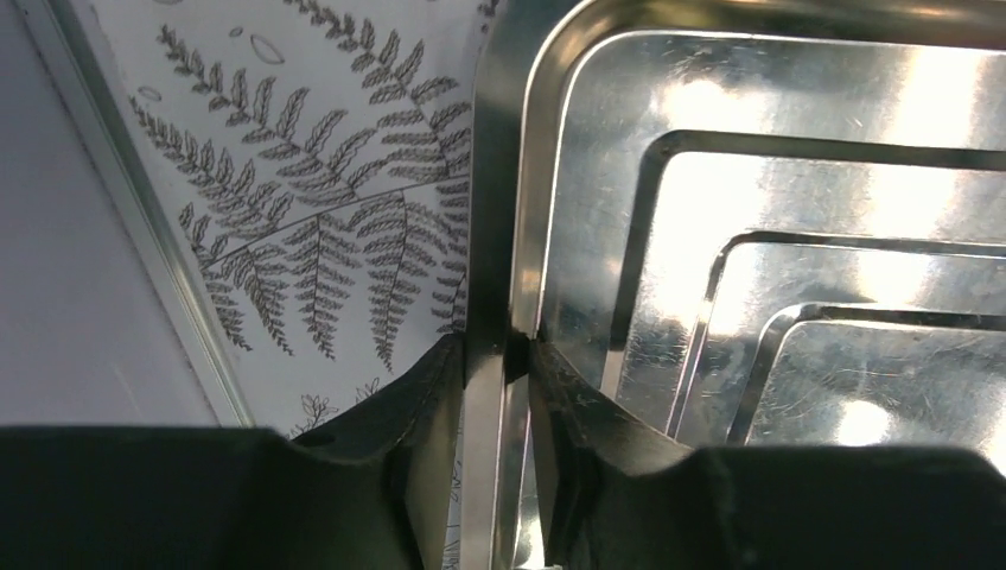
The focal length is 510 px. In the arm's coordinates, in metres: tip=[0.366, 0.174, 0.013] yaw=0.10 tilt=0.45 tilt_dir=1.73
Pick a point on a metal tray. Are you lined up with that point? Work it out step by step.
Metal tray: pixel (745, 147)
Going straight down, the gripper lands at: (498, 354)
Error right in the picture ≈ 0.059 m
Error up in the picture ≈ 0.060 m
Picture right, in the arm's axes = (cos(yaw), sin(yaw)) = (cos(0.10), sin(0.10)) = (0.995, 0.100)
Picture up, in the arm's axes = (-sin(yaw), cos(yaw)) = (-0.100, 0.995)
Move = error right × picture right + error up × picture up = 0.059 × (0.995, 0.100) + 0.060 × (-0.100, 0.995) = (0.053, 0.066) m
Target = tip + move = (0.366, 0.174) + (0.053, 0.066) = (0.419, 0.240) m
Distance to move = √(0.053² + 0.066²) = 0.085 m
Lined up (within 0.02 m)? 0.085 ≥ 0.02, so no
